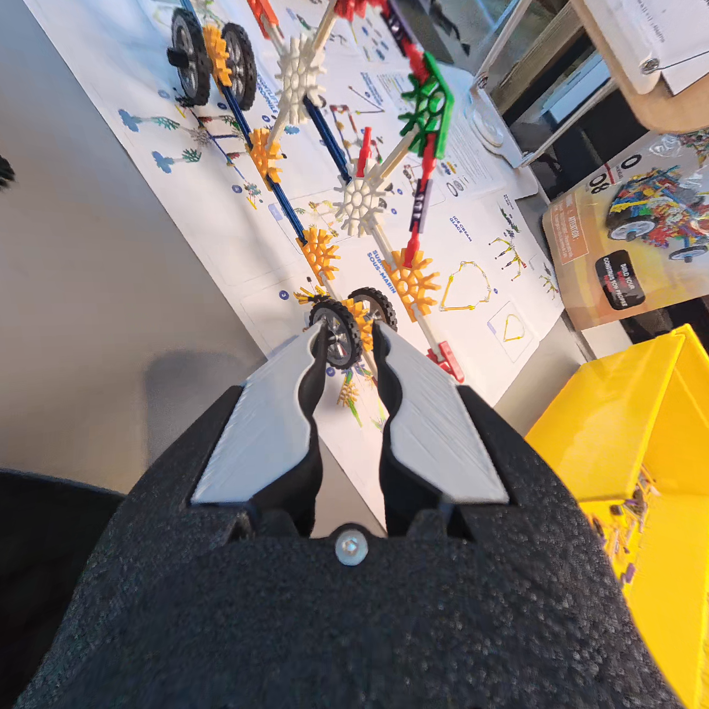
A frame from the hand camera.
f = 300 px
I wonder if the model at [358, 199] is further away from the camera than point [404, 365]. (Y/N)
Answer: Y
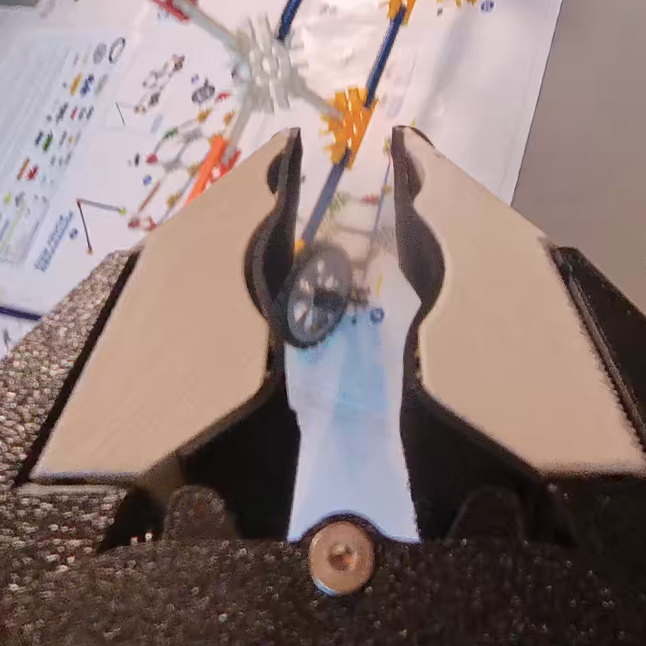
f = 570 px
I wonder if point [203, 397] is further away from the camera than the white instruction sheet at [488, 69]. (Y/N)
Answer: N
